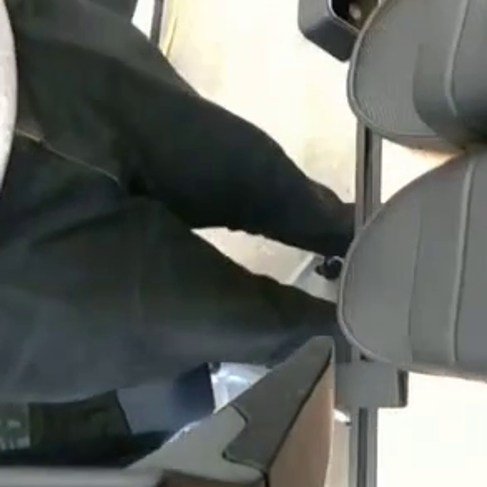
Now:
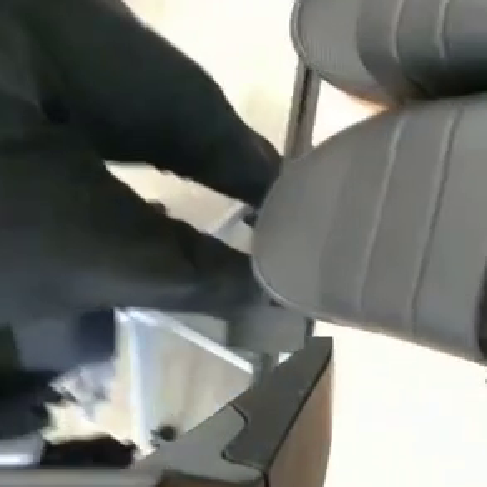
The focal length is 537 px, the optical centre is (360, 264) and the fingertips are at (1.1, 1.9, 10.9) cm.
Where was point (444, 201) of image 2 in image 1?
out of view
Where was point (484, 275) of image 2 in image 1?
out of view
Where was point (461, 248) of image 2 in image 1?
out of view
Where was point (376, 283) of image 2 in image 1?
[465, 327]
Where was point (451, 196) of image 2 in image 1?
out of view
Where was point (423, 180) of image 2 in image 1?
out of view
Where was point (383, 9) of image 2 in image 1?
[435, 67]
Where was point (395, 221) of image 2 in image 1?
[478, 264]
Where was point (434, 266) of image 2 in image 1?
out of view
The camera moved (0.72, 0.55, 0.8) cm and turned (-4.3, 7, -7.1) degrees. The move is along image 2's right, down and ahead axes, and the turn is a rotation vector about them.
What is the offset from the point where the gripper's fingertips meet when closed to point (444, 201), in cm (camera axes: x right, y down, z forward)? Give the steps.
Match in image 1: out of view, so can't triangulate
Estimated depth ≈ 19.7 cm
Right of the camera = (x - centre x) · depth / focal length = (444 - 360) · 19.7 / 537 = 3.1 cm
Down from the camera = (y - centre y) · depth / focal length = (201 - 264) · 19.7 / 537 = -2.3 cm
From the fingertips = (right, down, depth) - fingertips = (3.1, -2.3, 19.7) - (1.1, 1.9, 10.9) = (2.0, -4.2, 8.8) cm
Between the fingers? no
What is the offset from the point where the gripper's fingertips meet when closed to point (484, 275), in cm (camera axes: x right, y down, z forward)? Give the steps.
Match in image 1: out of view, so can't triangulate
Estimated depth ≈ 18.2 cm
Right of the camera = (x - centre x) · depth / focal length = (484 - 360) · 18.2 / 537 = 4.2 cm
Down from the camera = (y - centre y) · depth / focal length = (275 - 264) · 18.2 / 537 = 0.4 cm
From the fingertips = (right, down, depth) - fingertips = (4.2, 0.4, 18.2) - (1.1, 1.9, 10.9) = (3.1, -1.5, 7.3) cm
Between the fingers? no
